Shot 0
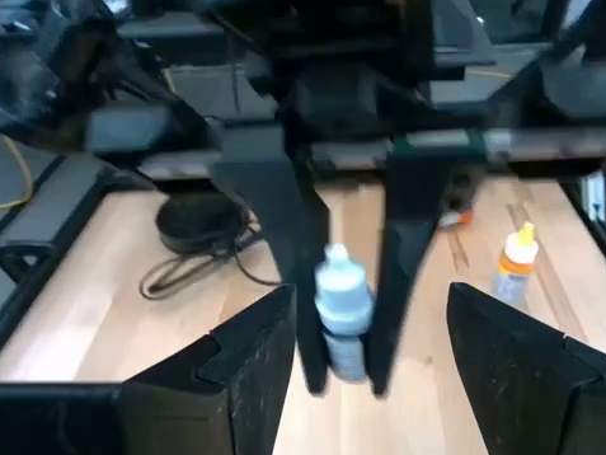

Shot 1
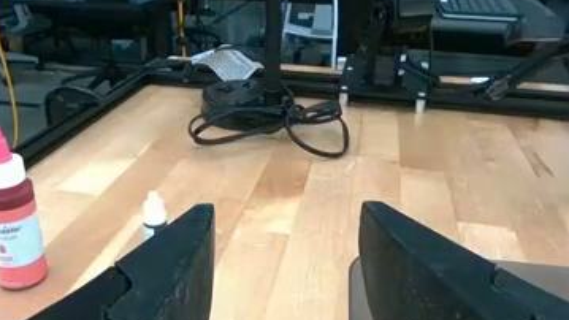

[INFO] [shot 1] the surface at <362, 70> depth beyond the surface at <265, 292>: 15.5 in
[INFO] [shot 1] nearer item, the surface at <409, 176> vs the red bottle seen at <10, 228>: the red bottle seen at <10, 228>
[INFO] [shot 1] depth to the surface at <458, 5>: 42.6 in
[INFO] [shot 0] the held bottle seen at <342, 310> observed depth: 5.0 in
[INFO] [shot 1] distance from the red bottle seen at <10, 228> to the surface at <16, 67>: 153.9 in
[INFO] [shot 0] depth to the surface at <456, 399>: 14.9 in
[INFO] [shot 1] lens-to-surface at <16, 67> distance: 145.7 in
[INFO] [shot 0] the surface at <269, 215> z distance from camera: 5.6 in
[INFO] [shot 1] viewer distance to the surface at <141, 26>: 89.3 in
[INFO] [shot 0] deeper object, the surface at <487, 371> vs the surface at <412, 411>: the surface at <412, 411>
